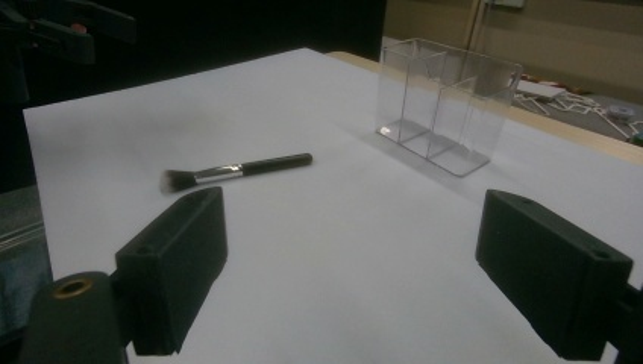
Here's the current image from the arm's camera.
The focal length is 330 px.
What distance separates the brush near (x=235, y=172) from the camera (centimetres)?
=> 33.4
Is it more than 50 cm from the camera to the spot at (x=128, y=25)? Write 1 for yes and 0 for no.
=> 0
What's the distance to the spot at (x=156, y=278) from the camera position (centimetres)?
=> 6.1
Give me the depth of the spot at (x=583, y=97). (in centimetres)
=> 207.0
